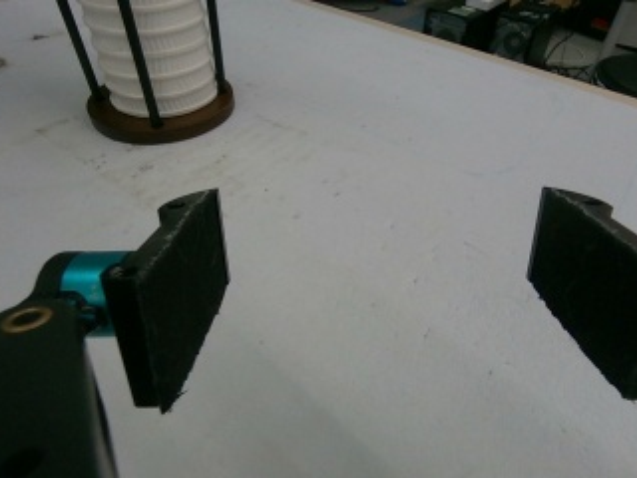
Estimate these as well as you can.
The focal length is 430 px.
**What's the z-distance of the spot at (158, 132) from the camera, in cm?**
30.4

**Depth to the surface at (357, 415), please. Measure in cm.**
17.0

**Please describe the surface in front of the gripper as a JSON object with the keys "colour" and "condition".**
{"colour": "white or light grey", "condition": "scuffed and marked"}

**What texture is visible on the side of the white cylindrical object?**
Horizontal ribbing

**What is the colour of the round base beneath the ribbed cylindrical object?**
Dark brown

**How far apart, point to point, are the spot at (158, 132) and the surface at (560, 234), in cm?**
27.5

**Find the depth of the surface at (84, 162). Measure in cm.**
29.3

